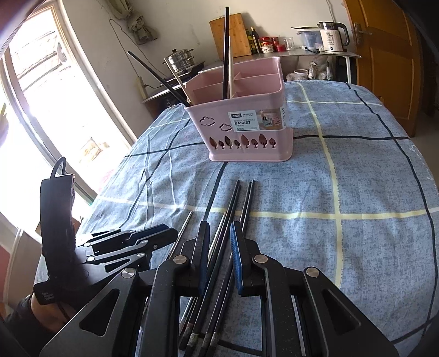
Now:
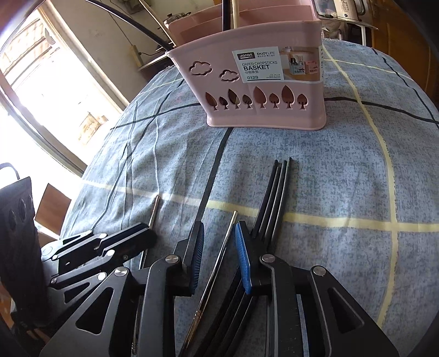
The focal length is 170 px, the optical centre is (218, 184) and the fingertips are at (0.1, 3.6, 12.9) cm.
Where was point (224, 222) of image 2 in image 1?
[221, 220]
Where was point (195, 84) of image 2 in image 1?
[203, 131]
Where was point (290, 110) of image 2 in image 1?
[265, 149]
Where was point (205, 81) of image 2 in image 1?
[210, 130]
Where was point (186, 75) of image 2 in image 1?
[197, 125]
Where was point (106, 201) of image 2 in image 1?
[128, 212]
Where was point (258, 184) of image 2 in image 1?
[243, 196]
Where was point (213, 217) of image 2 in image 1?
[214, 217]
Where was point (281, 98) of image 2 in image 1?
[258, 142]
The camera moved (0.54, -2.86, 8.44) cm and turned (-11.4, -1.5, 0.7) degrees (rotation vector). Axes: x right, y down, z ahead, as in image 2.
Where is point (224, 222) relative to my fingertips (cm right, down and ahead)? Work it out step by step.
Match in image 1: (221, 220)
Lens distortion: small
With the camera's turn undone = (221, 220) rotated by (11.4, 1.5, -0.7) degrees = (226, 186)
Parallax in y = 186 − 222 = -36 px
Pixels from centre = 186 − 184 = 2 px
Depth = (focal length × move down − pixels from centre × move ahead) ÷ parallax = (170 × (-2.86) − 2 × 8.44) ÷ (-36) = (-486.2 − 16.88) ÷ (-36) = -503.08 ÷ (-36) = 14.0 cm
Right of the camera = (x − centre x) × depth ÷ focal length = (224 − 218) × 14.0 ÷ 170 = 0.5 cm
Down from the camera = (y − centre y) × depth ÷ focal length = (222 − 184) × 14.0 ÷ 170 = 3.1 cm
Offset = (right, down, depth) − fingertips = (0.5, 3.1, 14.0) − (0.1, 3.6, 12.9) = (0.4, -0.5, 1.1) cm
Between the fingers? maybe
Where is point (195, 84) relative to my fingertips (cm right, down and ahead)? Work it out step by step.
Match in image 1: (203, 131)
Lens distortion: too large to triangulate
Depth by eye ≈ 15.7 cm
Right of the camera ≈ -2.4 cm
Down from the camera ≈ -10.6 cm
Offset = (right, down, depth) − fingertips = (-2.4, -10.6, 15.7) − (0.1, 3.6, 12.9) = (-2.5, -14.2, 2.8) cm
Between the fingers? no
